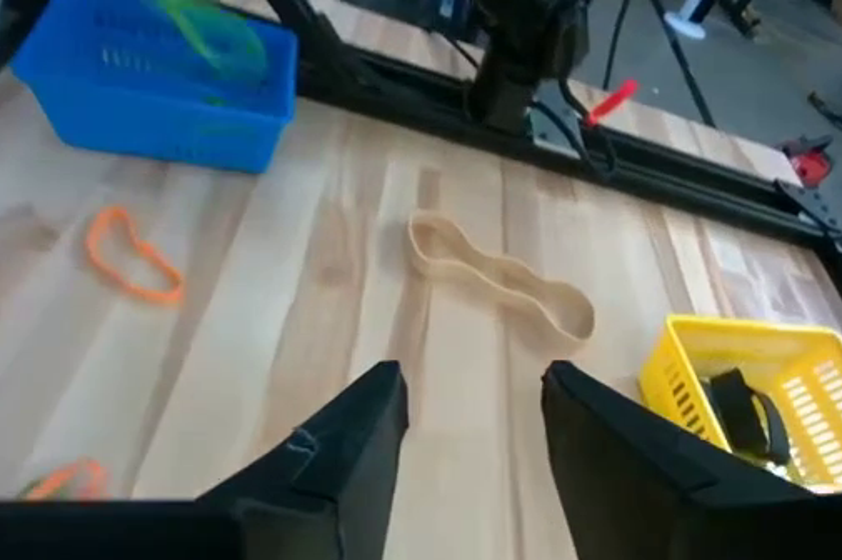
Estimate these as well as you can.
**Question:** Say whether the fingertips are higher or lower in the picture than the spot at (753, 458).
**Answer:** In the picture, the fingertips appear higher than the spot at (753, 458).

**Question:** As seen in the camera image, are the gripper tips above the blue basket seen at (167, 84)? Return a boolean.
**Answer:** False.

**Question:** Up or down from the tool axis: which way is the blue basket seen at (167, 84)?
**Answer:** It's up.

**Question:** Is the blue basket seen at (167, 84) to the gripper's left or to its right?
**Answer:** Left, I think.

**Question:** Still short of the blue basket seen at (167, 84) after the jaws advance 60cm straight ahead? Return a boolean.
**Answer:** False

